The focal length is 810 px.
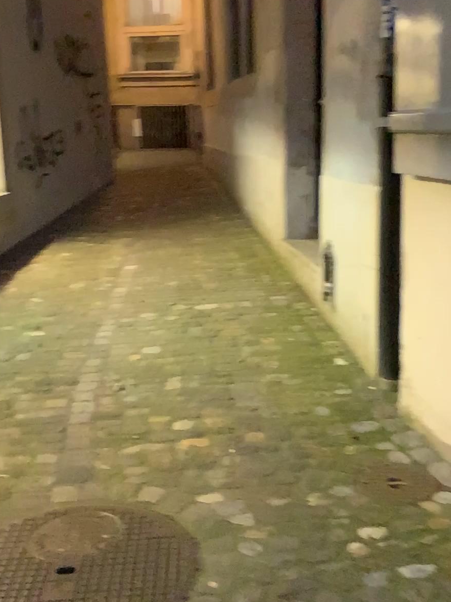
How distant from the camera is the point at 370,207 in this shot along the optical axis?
3582 millimetres

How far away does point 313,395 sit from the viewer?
3.21 m

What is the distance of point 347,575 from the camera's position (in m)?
2.10

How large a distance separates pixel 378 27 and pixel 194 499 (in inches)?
82.8

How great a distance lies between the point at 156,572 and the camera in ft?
7.09

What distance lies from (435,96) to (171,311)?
2137mm

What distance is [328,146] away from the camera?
3602 mm

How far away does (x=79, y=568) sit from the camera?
2.20 meters

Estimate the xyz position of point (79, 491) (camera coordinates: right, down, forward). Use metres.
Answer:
(-0.46, 0.60, 2.60)

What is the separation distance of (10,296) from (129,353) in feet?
3.84

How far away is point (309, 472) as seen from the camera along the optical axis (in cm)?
266

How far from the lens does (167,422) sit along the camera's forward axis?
306 centimetres

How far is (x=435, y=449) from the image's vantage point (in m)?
2.77

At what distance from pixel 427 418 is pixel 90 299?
224 cm

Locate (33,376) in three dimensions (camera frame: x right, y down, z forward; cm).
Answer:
(-81, 32, 350)

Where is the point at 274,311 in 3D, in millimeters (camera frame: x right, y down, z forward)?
(255, 54, 4197)
